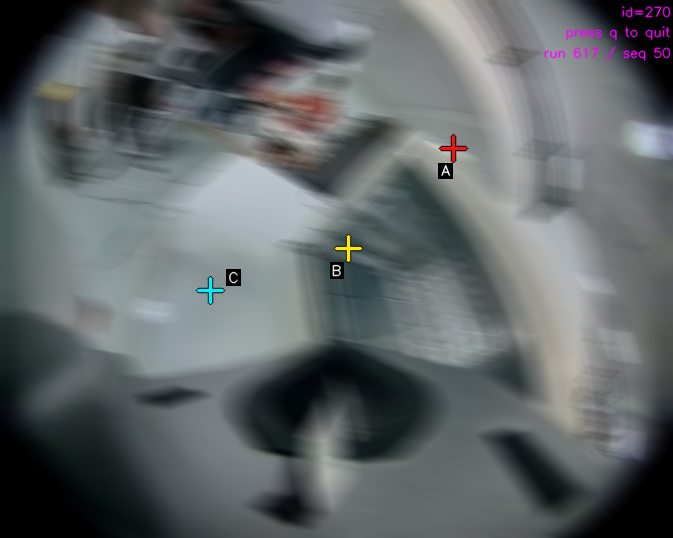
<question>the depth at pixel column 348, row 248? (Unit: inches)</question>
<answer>10.6</answer>
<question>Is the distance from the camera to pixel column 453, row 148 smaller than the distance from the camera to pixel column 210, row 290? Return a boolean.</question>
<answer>false</answer>
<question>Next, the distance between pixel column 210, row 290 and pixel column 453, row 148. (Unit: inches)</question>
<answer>184.1</answer>
